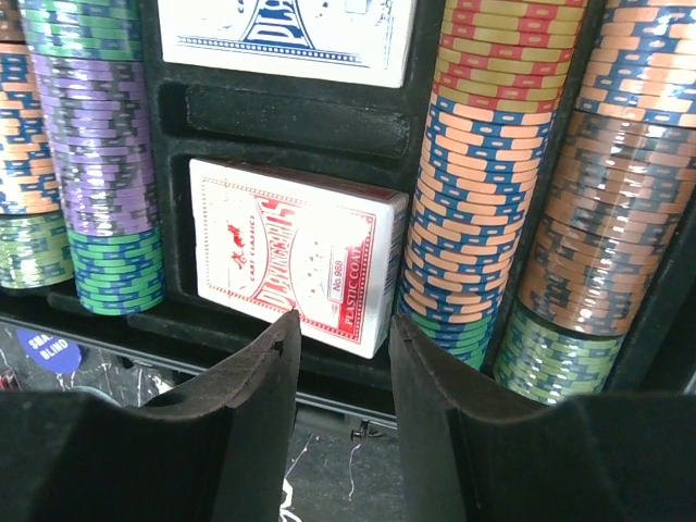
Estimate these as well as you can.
Seen from the camera, of the spot at 24,170 and the spot at 678,334 the further one is the spot at 24,170.
The spot at 275,54 appears at a camera distance of 14.9 cm.
The camera sees the spot at 482,342 at a depth of 16.3 cm.
